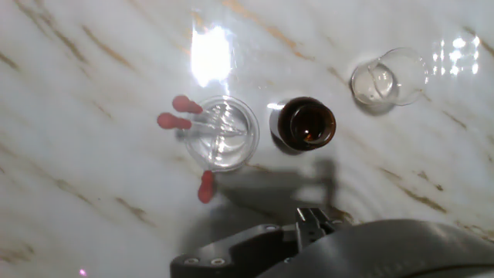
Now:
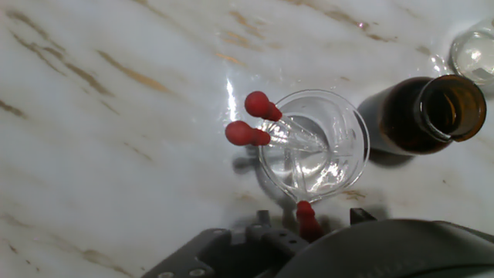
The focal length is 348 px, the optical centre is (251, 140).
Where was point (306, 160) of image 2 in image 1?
[228, 139]
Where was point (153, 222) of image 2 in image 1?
[108, 164]
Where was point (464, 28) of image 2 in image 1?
[366, 60]
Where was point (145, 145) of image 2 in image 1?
[109, 106]
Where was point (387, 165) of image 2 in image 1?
[288, 151]
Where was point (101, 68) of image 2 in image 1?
[82, 40]
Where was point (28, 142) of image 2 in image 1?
[18, 88]
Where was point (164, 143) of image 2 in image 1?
[124, 107]
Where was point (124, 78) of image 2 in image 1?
[99, 51]
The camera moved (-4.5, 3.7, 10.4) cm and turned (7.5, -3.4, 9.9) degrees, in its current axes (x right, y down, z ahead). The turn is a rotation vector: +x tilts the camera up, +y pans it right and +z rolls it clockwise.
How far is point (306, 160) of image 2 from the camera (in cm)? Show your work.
In image 1: (228, 139)
Lens distortion: small
Corrected for the turn = (228, 139) rotated by (-7.5, 3.4, -9.9) degrees = (253, 187)
Parallax in x = 253 - 306 = -53 px
Pixels from centre = 253 - 251 = 2 px
Depth = (focal length * move right - pixels from centre * move ahead) / parallax = (348 * (-4.5) - 2 * 10.4) / (-53) = (-1566 - 20.8) / (-53) = -1586.8 / (-53) = 29.9 cm
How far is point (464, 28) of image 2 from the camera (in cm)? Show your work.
In image 1: (366, 60)
Lens distortion: small
Corrected for the turn = (366, 60) rotated by (-7.5, 3.4, -9.9) degrees = (374, 85)
Parallax in x = 374 - 464 = -90 px
Pixels from centre = 374 - 251 = 123 px
Depth = (focal length * move right - pixels from centre * move ahead) / parallax = (348 * (-4.5) - 123 * 10.4) / (-90) = (-1566 - 1279.2) / (-90) = -2845.2 / (-90) = 31.6 cm
